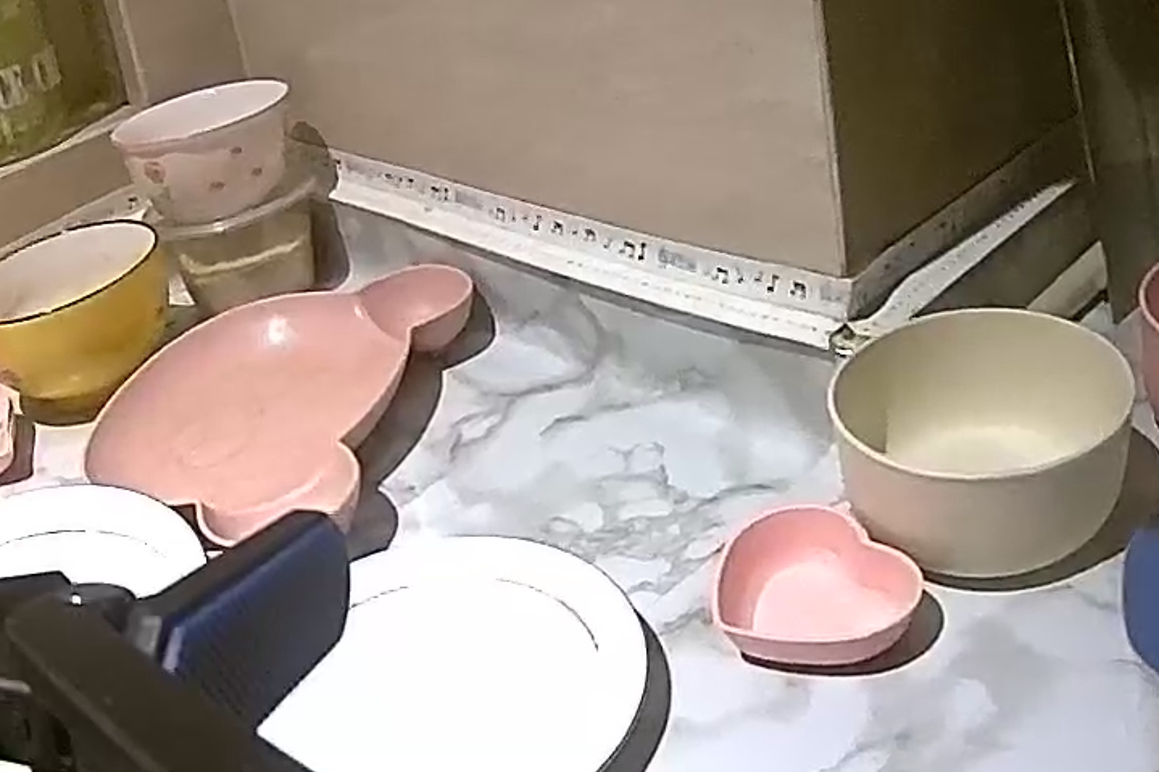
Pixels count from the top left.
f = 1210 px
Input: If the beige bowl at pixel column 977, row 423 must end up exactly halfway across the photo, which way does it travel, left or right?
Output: left
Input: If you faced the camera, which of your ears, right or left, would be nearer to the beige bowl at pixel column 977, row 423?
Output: left
